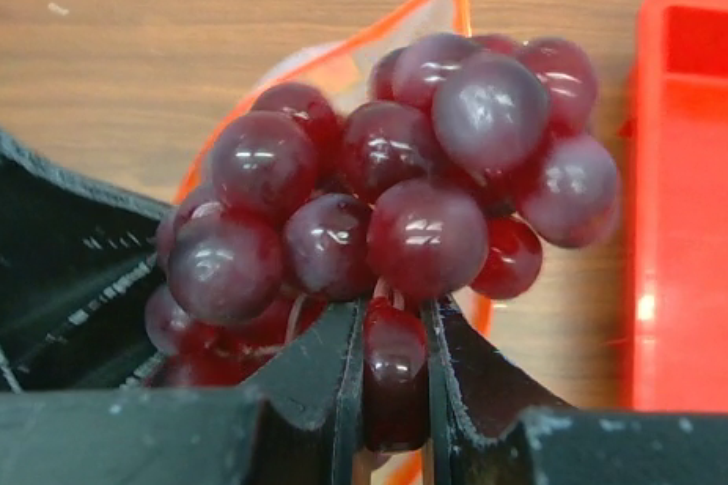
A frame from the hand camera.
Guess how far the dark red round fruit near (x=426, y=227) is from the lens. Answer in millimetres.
105 millimetres
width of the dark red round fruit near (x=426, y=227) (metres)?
0.021 metres
